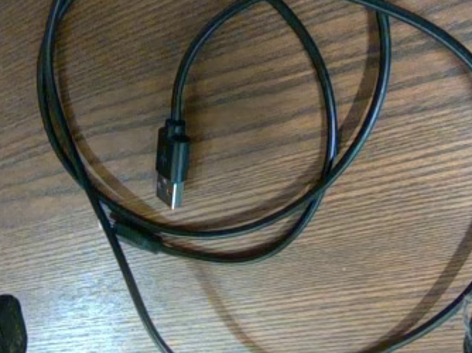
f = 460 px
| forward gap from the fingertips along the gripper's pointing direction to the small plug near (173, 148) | 3.3 in |
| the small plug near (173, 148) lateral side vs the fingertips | left |
